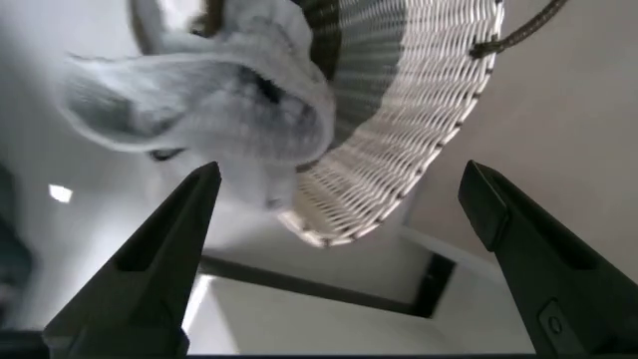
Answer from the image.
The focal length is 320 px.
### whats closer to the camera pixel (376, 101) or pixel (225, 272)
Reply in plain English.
Pretty sure it's pixel (376, 101).

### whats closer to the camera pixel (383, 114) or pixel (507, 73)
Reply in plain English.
Pretty sure it's pixel (383, 114).

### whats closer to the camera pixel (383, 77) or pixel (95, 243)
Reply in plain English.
Pretty sure it's pixel (383, 77).

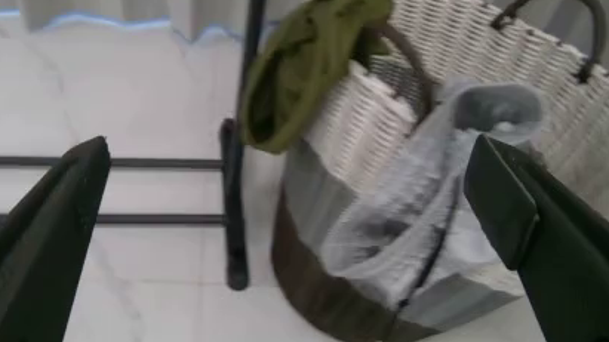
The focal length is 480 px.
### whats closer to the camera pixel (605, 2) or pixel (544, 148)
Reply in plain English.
Pretty sure it's pixel (544, 148).

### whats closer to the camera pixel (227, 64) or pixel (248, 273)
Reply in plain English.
Pretty sure it's pixel (248, 273).

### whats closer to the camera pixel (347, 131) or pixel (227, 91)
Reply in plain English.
Pretty sure it's pixel (347, 131).

